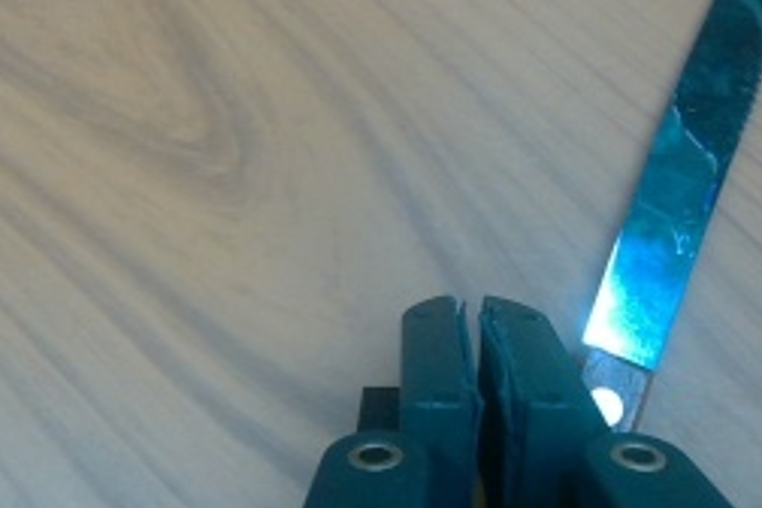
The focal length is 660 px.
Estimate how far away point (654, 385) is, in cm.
10.6
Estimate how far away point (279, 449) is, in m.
0.11
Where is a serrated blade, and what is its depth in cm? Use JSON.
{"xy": [712, 98], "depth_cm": 12.9}
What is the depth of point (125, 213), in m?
0.12
